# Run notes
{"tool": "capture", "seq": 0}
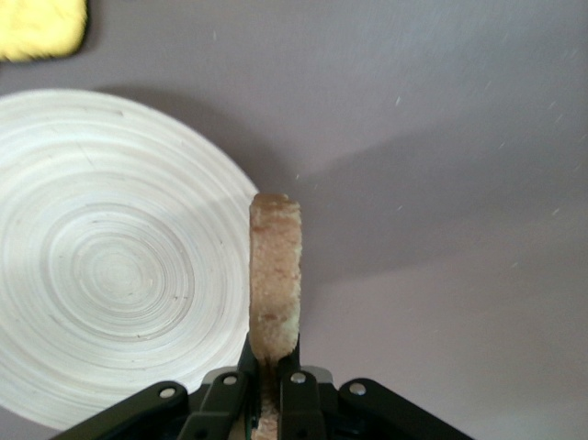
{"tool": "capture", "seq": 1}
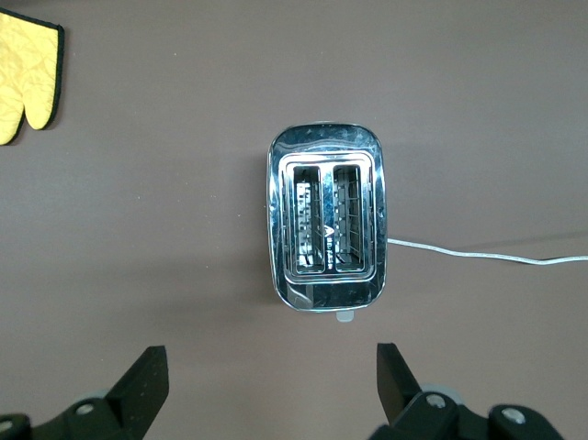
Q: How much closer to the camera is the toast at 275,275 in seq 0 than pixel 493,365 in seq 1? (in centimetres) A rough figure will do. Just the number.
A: 54
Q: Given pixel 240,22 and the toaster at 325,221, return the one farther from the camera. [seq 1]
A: pixel 240,22
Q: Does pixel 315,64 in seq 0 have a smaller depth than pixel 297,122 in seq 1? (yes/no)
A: yes
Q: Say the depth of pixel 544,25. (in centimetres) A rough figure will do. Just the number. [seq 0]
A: 26
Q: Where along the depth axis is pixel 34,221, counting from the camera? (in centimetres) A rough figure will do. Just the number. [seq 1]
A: 64
